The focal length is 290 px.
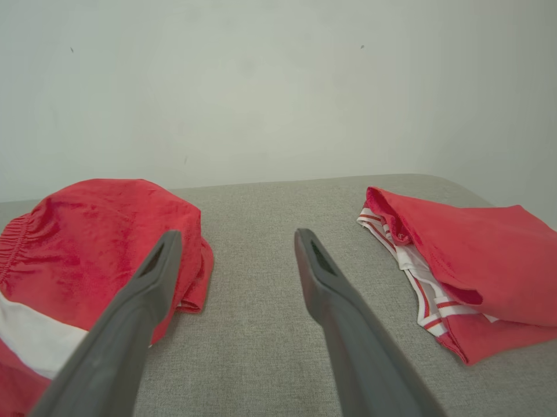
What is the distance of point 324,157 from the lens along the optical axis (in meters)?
0.679

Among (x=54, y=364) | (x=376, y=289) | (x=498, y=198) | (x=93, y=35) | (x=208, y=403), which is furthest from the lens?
(x=498, y=198)

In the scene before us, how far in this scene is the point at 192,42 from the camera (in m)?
0.552

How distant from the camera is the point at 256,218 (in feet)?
1.214

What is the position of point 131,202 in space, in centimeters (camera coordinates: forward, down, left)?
(23.5, -0.5, 12.8)

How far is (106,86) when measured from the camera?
22.26 inches

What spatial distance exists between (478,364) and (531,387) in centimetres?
3.3

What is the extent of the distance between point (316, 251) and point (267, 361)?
146mm

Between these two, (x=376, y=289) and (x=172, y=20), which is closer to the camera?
(x=376, y=289)

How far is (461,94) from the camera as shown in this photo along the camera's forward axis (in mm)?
649

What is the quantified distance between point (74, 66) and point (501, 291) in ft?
2.452

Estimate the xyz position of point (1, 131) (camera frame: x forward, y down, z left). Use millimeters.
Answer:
(572, -179, 625)

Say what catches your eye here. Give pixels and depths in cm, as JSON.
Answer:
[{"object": "folded garment", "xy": [485, 261], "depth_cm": 24.9}]

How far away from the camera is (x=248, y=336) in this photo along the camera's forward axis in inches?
8.62

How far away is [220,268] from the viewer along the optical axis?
0.927 feet

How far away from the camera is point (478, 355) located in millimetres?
203

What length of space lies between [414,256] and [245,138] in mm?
461

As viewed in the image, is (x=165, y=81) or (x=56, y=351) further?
(x=165, y=81)
